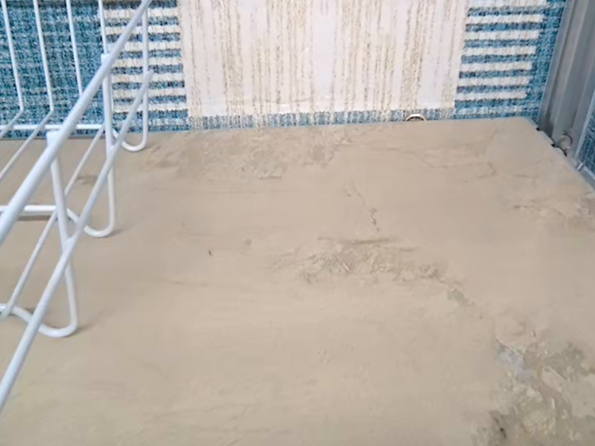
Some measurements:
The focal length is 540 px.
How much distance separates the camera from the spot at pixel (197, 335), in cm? Roughly 28.5 centimetres.
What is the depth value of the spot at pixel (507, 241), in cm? Roughly 34.8 centimetres.
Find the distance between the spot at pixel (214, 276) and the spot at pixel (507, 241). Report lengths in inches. Roughly 7.3 inches.
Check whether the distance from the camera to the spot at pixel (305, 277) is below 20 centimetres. Nope.
